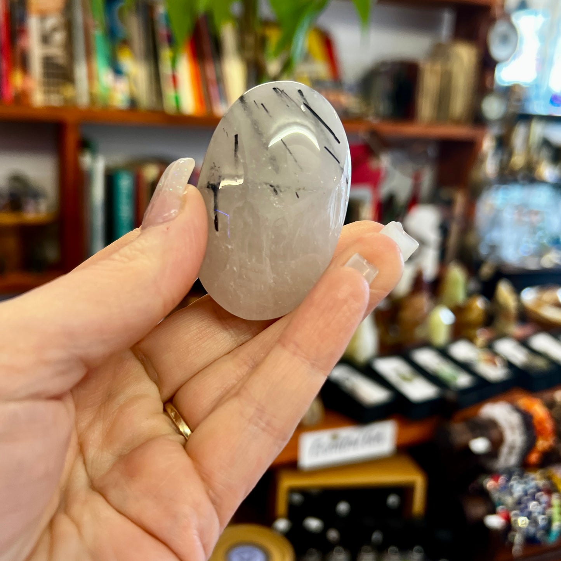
- How far do you reckon the long manicured nail at (169, 193) is from the quartz crystal palm stone at (273, 199), in centimetres? Round it. Write numbers in words.
- Three centimetres.
- What is the depth value of the long manicured nail at (169, 193), in centimetres? Round it. Write numbers in words.
- Twenty centimetres.
- Find the real distance, not the image one, between the point at (265, 274) and the point at (141, 279). Answer in centimetres. Round it. Write numbers in words.
- Three centimetres.
